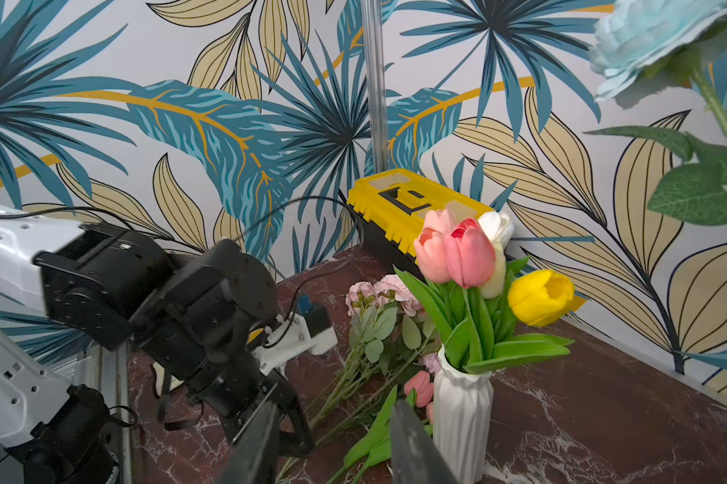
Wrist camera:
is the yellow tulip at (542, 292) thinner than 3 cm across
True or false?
False
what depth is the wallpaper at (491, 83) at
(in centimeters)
Close to 60.4 cm.
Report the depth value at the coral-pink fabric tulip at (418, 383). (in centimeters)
Roughly 46.2 cm from the viewpoint.
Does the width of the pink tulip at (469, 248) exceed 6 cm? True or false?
False
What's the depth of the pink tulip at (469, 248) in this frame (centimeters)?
I'd say 23.0 cm.
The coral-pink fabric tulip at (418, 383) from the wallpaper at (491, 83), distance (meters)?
That's roughly 0.516 m.
